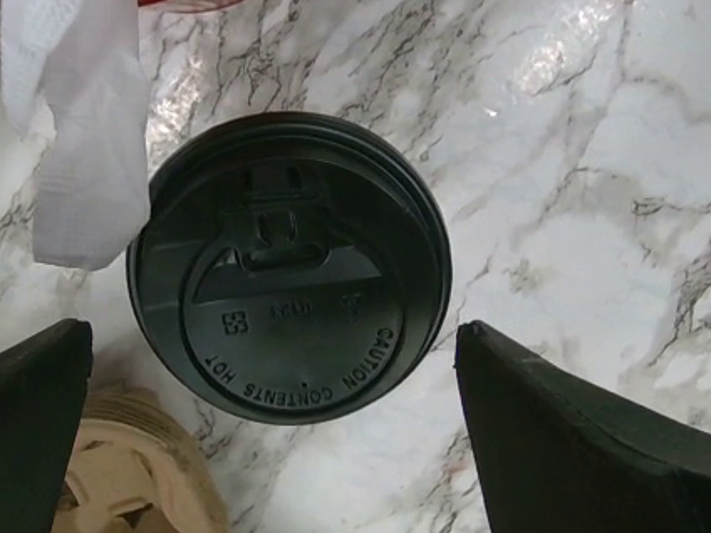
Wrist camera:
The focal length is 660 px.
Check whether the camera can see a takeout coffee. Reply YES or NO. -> YES
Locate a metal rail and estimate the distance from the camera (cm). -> no metal rail visible
